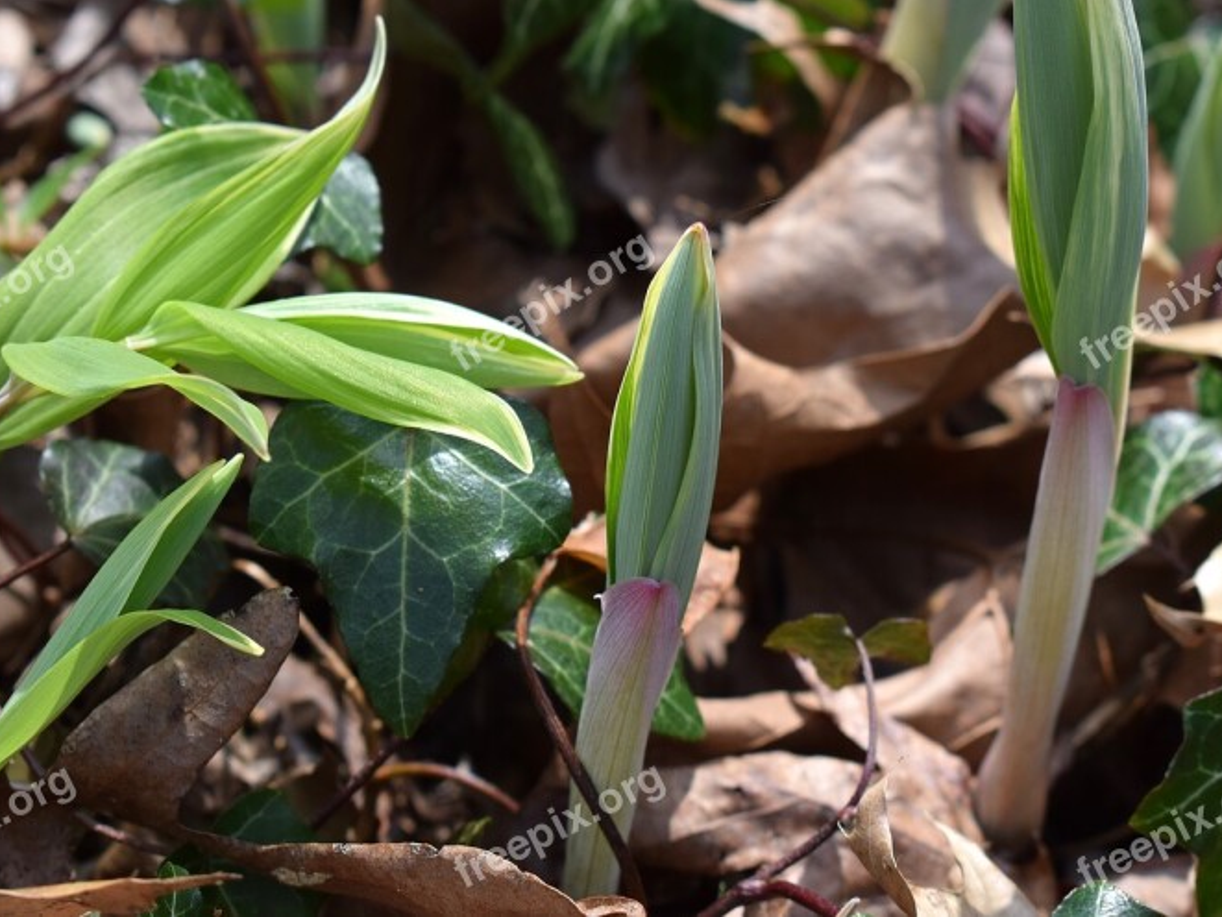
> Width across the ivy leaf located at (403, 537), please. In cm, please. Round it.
4 cm
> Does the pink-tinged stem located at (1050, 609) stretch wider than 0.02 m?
no
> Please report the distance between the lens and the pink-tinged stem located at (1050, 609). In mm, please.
337 mm
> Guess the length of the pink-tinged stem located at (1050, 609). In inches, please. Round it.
3 in
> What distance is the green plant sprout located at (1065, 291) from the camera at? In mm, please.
310 mm
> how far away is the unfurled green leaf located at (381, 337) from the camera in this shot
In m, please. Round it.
0.33 m
